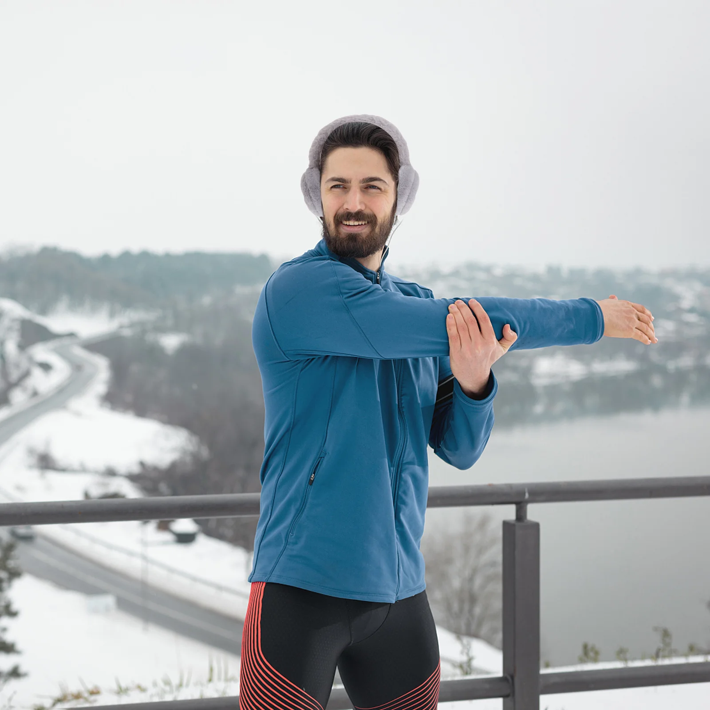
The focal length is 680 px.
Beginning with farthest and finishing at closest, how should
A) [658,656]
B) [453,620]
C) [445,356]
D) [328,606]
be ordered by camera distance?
1. [453,620]
2. [658,656]
3. [445,356]
4. [328,606]

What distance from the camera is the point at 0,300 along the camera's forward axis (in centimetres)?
2894

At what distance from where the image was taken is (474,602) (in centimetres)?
1809

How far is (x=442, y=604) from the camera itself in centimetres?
1917

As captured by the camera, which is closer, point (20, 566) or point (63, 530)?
point (20, 566)

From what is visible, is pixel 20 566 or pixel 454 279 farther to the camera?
pixel 454 279

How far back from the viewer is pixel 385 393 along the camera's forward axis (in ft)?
3.20

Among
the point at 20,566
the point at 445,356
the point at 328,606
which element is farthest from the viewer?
the point at 20,566

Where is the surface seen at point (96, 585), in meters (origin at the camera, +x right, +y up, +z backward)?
(-5.63, -5.01, -14.81)

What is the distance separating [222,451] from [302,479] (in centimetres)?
2603

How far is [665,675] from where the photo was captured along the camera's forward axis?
1.51 metres

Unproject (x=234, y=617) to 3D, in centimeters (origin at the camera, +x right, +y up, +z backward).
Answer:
(-241, -526, -1369)

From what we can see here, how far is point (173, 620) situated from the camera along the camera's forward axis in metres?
15.6

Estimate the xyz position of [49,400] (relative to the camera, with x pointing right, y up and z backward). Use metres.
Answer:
(-11.43, -1.72, -25.53)

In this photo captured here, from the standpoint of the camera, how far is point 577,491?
144cm

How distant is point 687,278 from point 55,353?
98.4 ft

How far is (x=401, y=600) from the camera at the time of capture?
0.96m

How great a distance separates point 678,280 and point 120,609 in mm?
29572

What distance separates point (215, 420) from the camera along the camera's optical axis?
86.6 ft

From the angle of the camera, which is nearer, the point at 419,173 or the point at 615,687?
the point at 419,173

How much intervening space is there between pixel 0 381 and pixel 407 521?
89.6 ft

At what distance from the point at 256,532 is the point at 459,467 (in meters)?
0.33

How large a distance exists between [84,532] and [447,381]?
17.5 metres
